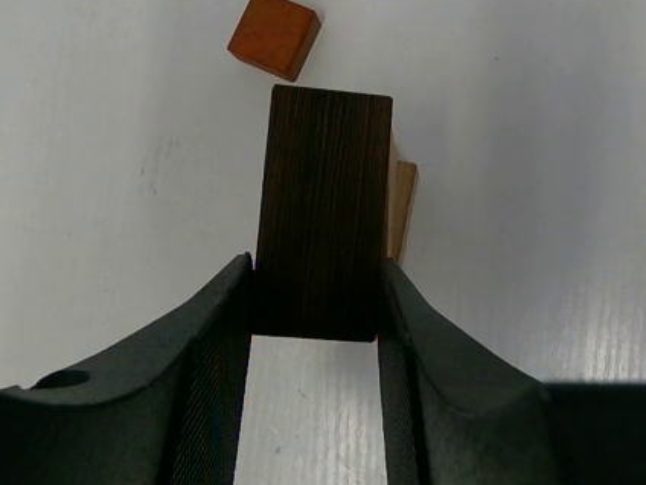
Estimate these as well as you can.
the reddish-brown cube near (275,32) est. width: 0.03 m.
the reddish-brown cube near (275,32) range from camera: 0.25 m.
